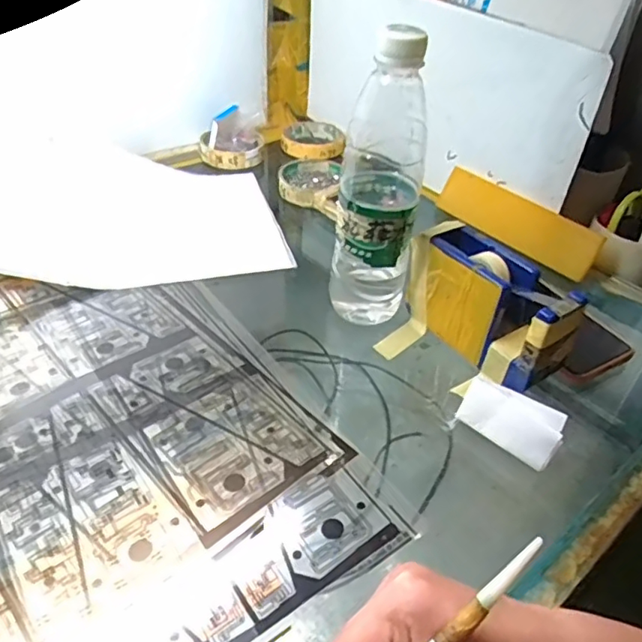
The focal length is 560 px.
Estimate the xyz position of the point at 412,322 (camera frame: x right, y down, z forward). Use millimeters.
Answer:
(80, 2, 488)

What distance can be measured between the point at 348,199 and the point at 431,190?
0.32 m

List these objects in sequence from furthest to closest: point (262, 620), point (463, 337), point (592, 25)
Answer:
point (592, 25) > point (463, 337) > point (262, 620)

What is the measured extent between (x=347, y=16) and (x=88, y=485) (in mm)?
628

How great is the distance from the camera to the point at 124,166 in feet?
2.02

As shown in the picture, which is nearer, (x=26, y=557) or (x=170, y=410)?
(x=26, y=557)

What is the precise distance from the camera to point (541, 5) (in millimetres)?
598

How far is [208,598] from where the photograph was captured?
29.8cm

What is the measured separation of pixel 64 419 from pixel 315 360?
325 mm

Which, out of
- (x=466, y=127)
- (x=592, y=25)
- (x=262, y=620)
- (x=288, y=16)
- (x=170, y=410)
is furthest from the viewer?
(x=288, y=16)

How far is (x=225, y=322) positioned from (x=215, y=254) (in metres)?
0.11

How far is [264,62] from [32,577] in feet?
2.30

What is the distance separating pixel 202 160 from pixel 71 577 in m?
0.56

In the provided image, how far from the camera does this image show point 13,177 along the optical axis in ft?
1.72

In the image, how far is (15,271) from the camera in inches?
18.59

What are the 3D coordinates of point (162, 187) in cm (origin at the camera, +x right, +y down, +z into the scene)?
(-17.7, -14.8, 62.2)

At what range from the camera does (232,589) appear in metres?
0.30

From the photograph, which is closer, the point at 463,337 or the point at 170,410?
the point at 170,410

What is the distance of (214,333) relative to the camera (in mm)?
466

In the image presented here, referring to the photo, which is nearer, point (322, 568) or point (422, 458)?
point (322, 568)

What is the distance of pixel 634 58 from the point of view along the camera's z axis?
601mm

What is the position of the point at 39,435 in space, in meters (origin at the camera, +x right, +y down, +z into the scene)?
(-0.190, 0.077, 0.377)

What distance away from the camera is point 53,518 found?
33.0cm
